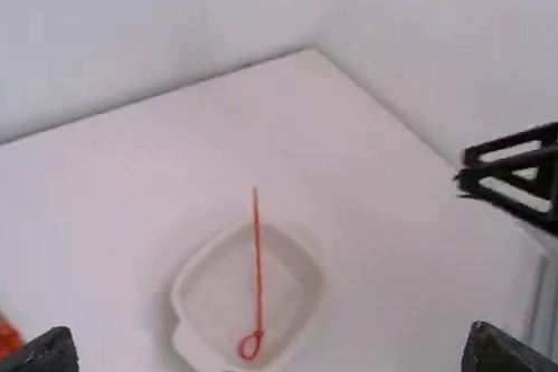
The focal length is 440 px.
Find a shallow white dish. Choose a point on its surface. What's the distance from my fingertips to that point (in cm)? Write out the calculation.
Where the fingertips would meet: at (271, 347), depth ≈ 9.5 cm
Shallow white dish: at (213, 294), depth ≈ 49.6 cm
Ahead = object depth - fingertip depth = 49.6 - 9.5 = 40.1 cm
Right of the fingertips ≈ -6.4 cm
Down from the fingertips ≈ 8.5 cm
Total distance = √(ahead² + right² + down²) = √(40.1² + (-6.4)² + 8.5²) = 41.5 cm
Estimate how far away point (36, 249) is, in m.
0.444
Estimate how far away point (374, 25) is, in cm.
95.2
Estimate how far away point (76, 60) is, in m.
0.525
